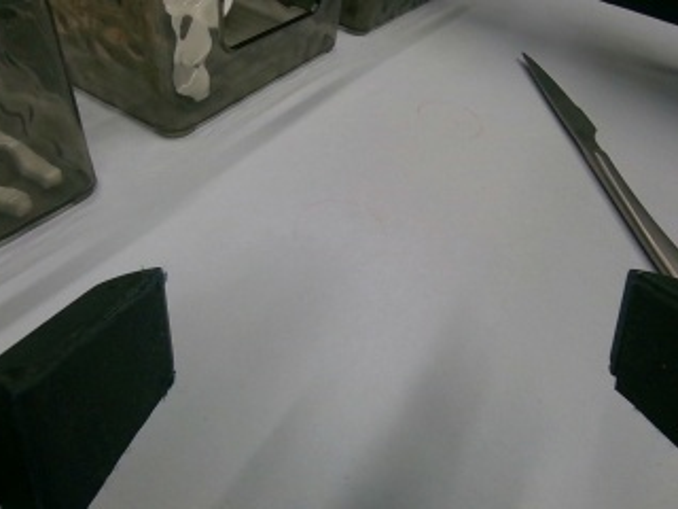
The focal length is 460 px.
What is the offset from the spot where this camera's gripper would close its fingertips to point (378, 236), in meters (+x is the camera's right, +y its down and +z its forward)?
(0.005, -0.015, 0.083)

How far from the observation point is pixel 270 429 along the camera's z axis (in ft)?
0.448

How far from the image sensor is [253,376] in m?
0.147

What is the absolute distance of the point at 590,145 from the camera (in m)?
0.263

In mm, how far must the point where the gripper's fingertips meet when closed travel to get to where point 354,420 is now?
53

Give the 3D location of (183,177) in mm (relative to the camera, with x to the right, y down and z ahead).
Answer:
(-68, -34, 203)

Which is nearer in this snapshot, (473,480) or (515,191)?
(473,480)

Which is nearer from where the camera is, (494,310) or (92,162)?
(494,310)

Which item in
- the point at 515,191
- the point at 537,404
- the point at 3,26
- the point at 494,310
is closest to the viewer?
the point at 3,26

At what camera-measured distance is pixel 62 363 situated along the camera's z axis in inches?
2.25

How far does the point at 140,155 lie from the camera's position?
20.8 cm

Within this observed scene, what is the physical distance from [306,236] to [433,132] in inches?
4.39

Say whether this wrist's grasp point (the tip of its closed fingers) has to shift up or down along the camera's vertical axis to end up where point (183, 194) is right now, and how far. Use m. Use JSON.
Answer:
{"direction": "up", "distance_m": 0.033}

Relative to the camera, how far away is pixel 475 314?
176 mm

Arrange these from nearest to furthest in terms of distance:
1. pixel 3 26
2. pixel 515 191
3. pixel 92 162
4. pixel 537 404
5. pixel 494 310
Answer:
1. pixel 3 26
2. pixel 537 404
3. pixel 494 310
4. pixel 92 162
5. pixel 515 191

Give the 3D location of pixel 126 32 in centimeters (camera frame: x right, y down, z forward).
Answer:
(-8.7, -9.1, 18.9)

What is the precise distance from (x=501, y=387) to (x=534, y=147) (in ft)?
0.530

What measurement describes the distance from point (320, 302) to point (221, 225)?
5.3 cm

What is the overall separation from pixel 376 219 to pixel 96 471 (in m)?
0.154

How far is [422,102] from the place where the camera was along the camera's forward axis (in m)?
0.277

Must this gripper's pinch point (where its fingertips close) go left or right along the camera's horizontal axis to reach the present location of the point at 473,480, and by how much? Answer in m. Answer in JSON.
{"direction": "right", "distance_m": 0.028}

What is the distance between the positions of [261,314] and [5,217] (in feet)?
0.314

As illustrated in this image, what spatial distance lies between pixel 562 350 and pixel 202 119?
0.192 meters

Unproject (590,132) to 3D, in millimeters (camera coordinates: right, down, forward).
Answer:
(152, -74, 273)

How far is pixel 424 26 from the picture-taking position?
35.5 cm

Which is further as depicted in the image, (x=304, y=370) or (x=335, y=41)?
(x=335, y=41)

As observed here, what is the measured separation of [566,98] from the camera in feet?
0.981
